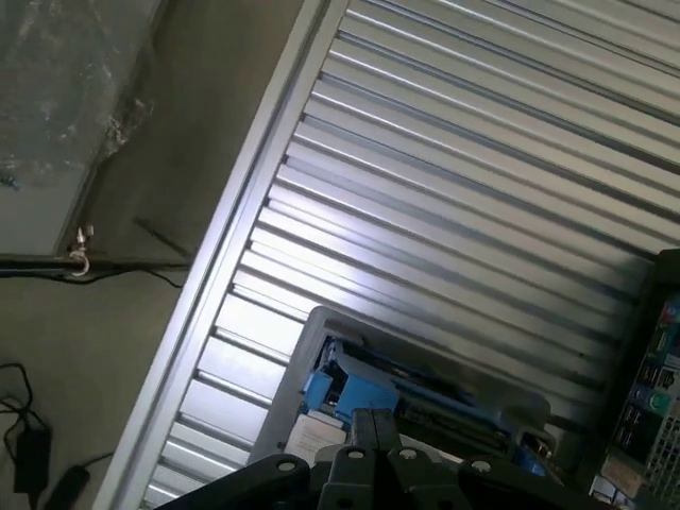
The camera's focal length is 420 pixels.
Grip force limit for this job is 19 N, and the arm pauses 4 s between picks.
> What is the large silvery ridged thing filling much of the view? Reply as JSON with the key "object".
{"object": "ribbed metal table surface"}
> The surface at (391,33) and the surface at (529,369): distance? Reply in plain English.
My estimate is 0.313 meters.
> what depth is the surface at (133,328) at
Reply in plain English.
About 1.207 meters.
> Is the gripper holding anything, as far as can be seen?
Nothing clearly visible
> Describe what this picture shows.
A dark gripper reaches over a ribbed metal surface towards a grey tray with blue parts in it, with electronics at the right and cables on the floor at the left.
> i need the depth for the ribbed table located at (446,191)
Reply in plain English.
The camera is 0.356 meters from the ribbed table located at (446,191).
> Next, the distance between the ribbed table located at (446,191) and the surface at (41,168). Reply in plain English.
Straight line: 1.135 meters.
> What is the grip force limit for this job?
19 N
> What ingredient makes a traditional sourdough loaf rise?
A sourdough starter
